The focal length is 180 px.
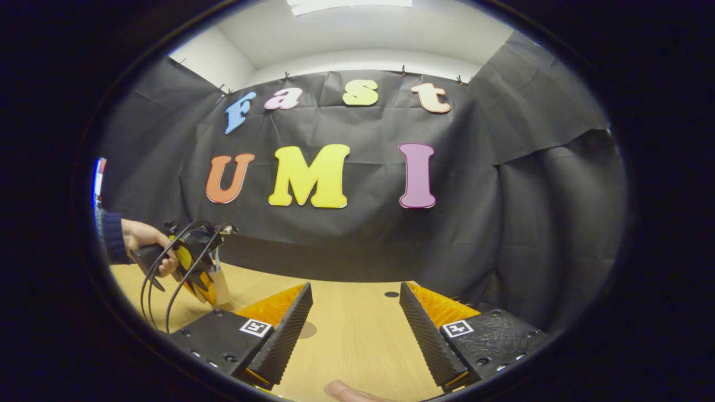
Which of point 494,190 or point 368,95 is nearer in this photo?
point 494,190

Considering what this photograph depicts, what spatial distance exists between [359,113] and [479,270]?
3.643ft

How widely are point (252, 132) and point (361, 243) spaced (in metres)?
0.908

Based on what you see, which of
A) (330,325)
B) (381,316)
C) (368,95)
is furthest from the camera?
(368,95)

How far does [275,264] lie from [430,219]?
29.14 inches

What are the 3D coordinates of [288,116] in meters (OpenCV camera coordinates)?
(-0.390, -0.550, 0.812)

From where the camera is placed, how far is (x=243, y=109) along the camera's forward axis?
837 millimetres

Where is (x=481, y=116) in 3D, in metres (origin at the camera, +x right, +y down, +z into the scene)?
(0.709, -0.593, 0.740)

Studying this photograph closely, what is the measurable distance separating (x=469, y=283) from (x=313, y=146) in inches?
43.73

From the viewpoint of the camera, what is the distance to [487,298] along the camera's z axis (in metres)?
0.685

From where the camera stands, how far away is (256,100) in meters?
0.842

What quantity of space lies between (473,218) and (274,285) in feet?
3.104

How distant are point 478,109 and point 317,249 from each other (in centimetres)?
124.5

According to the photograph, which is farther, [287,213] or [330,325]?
[287,213]

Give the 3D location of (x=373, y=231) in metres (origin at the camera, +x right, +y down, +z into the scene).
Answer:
(0.055, 0.121, 0.745)

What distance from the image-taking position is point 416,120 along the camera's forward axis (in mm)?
782

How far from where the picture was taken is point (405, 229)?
2.465 feet

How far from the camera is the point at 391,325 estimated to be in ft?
1.268

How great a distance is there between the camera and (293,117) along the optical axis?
812mm

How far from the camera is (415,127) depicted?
776 mm

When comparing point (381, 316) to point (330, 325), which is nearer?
point (330, 325)

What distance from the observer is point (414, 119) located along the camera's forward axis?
0.785m

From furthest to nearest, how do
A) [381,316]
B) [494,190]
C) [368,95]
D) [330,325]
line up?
[368,95]
[494,190]
[381,316]
[330,325]
